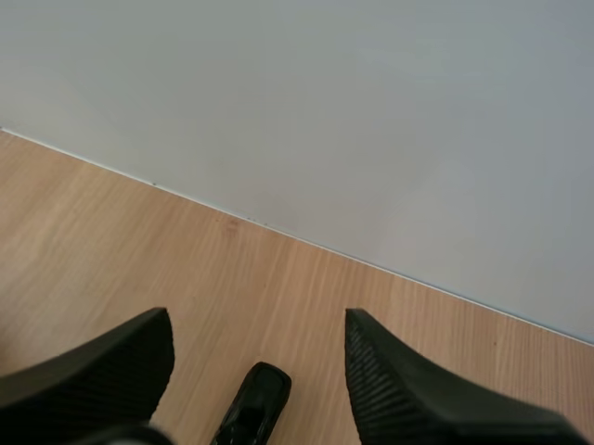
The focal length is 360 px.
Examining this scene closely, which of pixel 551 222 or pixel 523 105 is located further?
pixel 551 222

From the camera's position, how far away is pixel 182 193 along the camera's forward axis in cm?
28.2

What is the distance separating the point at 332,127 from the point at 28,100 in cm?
21.5

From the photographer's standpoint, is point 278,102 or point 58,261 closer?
point 278,102

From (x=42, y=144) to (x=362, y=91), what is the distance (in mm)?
271

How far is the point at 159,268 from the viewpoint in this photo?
252mm

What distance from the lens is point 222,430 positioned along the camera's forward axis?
0.631 ft

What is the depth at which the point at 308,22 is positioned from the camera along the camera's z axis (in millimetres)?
138

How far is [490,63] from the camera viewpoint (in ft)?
0.42

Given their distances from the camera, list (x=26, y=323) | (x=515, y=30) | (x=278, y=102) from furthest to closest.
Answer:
1. (x=26, y=323)
2. (x=278, y=102)
3. (x=515, y=30)

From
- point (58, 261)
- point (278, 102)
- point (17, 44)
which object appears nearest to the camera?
point (278, 102)

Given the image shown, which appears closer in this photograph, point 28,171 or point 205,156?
point 205,156

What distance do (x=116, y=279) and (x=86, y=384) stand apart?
187mm

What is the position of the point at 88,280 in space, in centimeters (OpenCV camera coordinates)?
(-14.2, 3.7, 24.1)

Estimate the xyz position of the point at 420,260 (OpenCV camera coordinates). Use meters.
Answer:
(0.086, 0.025, 0.253)

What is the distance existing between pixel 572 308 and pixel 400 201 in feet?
0.49

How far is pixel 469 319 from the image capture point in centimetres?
26.5

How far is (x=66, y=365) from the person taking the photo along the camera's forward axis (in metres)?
0.08

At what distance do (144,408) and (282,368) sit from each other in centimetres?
13.9

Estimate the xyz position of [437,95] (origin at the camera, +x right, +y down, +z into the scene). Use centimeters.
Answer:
(5.6, -5.3, 14.5)

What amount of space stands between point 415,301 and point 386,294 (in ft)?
0.07

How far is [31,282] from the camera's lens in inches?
9.27

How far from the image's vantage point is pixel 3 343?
8.47 inches
